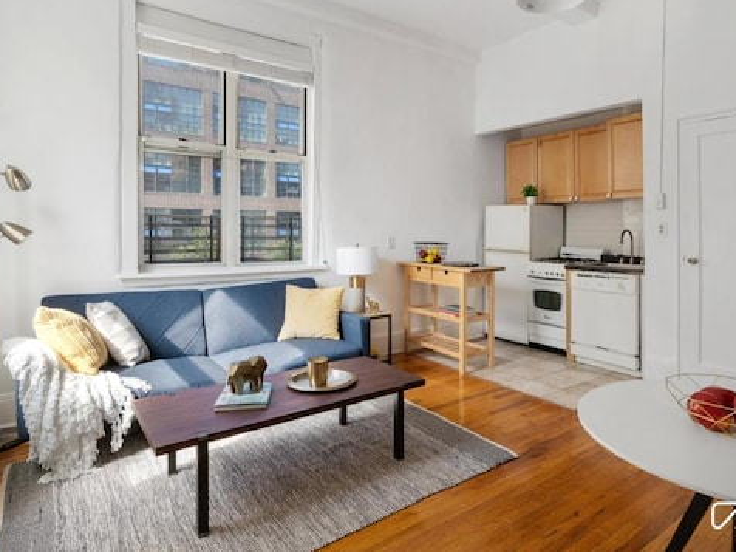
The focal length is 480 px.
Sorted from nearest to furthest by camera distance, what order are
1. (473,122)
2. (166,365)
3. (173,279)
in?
1. (166,365)
2. (173,279)
3. (473,122)

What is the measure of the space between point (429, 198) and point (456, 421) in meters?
2.56

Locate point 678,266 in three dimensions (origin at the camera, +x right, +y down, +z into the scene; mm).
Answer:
(2369, -71, 3459)

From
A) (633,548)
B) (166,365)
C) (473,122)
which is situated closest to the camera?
(633,548)

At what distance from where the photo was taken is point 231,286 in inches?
144

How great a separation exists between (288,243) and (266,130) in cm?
97

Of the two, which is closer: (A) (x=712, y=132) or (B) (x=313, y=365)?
(B) (x=313, y=365)

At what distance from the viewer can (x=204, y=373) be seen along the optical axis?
2.89 meters

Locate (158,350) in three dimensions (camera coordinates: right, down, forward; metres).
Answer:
(-1.34, 0.48, 3.25)

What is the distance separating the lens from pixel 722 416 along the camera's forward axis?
1092mm

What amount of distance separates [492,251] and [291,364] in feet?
9.53

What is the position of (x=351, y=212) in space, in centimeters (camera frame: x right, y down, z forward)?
(-13, -58, 439)

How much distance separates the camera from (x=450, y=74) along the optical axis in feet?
16.2

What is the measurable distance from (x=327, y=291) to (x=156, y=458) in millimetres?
1615

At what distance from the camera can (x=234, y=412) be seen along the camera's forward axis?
85.1 inches

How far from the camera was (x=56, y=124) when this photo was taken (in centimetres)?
316

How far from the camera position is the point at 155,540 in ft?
6.33

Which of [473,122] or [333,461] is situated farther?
[473,122]

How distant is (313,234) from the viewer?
166 inches

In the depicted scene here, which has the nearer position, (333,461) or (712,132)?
(333,461)

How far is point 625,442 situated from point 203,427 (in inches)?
61.7

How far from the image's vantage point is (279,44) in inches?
155

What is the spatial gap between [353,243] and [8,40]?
8.81 ft
